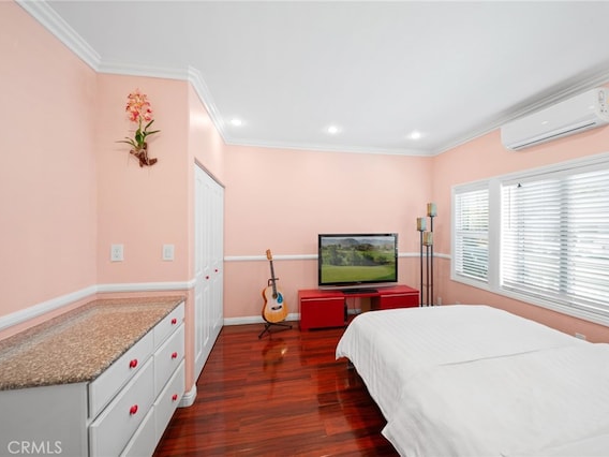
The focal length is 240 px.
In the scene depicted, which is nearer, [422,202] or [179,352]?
[179,352]

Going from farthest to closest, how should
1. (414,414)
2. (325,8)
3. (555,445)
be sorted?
(325,8) → (414,414) → (555,445)

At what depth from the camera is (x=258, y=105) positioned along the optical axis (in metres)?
2.59

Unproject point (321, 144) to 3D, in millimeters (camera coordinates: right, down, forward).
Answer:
(278, -1309, 3734)

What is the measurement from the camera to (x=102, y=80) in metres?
1.91

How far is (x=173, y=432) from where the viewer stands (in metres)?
1.73

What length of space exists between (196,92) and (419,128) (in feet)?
8.55

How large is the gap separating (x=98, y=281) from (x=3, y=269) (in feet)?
2.17

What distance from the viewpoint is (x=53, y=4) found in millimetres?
1442

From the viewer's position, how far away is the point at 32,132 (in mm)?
1413

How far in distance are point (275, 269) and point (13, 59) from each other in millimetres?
2961

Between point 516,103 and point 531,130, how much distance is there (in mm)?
330

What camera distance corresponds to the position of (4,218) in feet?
4.18

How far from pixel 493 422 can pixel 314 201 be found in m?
3.14

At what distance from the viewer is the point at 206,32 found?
1618mm

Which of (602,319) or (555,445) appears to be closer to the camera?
(555,445)

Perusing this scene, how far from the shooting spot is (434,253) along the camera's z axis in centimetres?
394

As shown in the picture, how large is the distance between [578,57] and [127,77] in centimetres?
342

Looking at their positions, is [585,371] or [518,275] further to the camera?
[518,275]

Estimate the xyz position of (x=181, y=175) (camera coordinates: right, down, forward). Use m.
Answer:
(-0.96, -0.42, 1.97)

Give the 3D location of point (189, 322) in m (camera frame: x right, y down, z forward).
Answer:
(-0.92, 0.76, 2.03)

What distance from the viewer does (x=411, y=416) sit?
45.6 inches

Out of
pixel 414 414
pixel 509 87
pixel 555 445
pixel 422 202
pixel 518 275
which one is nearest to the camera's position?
pixel 555 445
